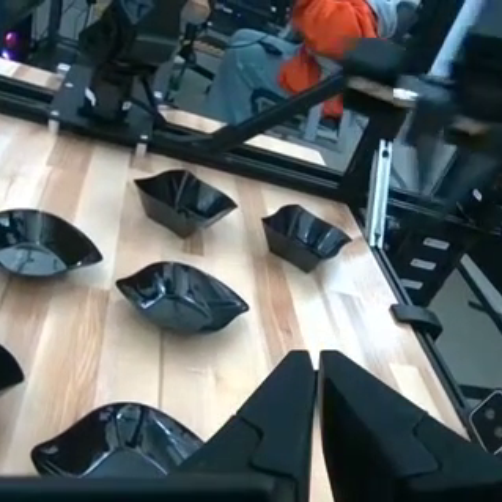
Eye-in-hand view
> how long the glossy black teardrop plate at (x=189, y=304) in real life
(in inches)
3.5 in
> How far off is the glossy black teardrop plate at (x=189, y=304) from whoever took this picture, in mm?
423 mm
